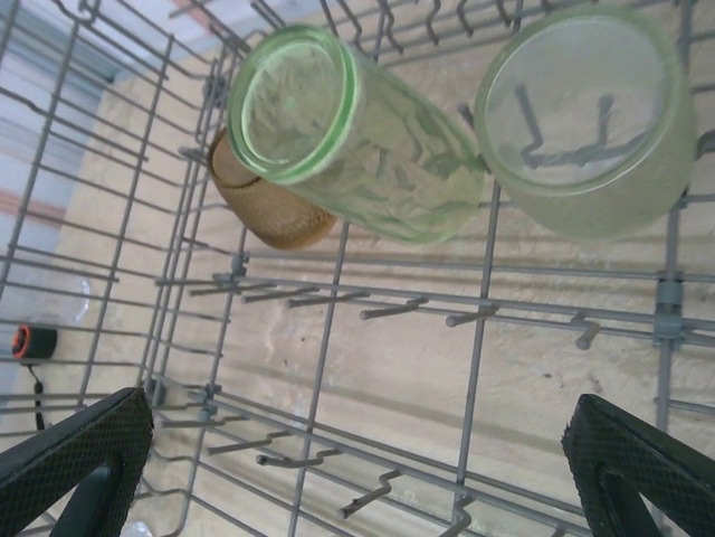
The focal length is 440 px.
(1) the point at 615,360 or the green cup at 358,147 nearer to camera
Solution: green cup at 358,147
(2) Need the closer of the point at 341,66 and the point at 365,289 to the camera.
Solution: point at 341,66
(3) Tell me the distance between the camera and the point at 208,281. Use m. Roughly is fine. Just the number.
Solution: 0.37
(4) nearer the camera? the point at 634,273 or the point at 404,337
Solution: point at 634,273
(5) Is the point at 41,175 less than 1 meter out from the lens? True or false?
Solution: True
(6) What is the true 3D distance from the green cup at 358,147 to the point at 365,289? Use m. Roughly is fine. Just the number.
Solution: 0.15
